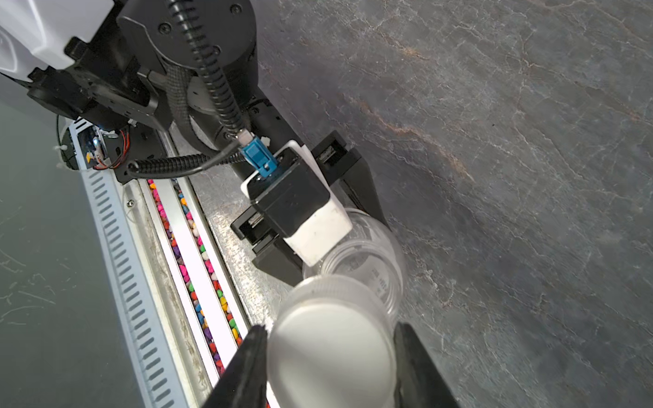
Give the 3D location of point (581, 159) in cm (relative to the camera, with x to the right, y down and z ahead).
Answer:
(29.3, -4.8, 35.6)

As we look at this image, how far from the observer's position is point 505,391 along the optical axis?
1.052ft

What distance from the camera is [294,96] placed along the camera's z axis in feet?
1.380

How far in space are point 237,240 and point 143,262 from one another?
122mm

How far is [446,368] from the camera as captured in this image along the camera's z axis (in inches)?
13.02

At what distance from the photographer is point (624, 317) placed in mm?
321

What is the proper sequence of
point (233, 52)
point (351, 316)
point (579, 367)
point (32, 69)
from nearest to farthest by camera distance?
point (351, 316) → point (233, 52) → point (32, 69) → point (579, 367)

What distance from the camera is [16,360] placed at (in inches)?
15.36

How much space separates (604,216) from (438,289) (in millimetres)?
193

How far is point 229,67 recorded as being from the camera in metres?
0.158

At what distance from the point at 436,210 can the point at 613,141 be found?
217 millimetres

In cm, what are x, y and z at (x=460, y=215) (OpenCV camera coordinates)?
(15.3, 1.0, 36.0)

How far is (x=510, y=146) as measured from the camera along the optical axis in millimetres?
369

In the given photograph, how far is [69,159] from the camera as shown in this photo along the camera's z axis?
0.443 metres

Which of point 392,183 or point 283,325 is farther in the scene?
point 392,183

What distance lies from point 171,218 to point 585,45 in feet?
1.876

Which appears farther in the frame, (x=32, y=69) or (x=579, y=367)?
(x=579, y=367)
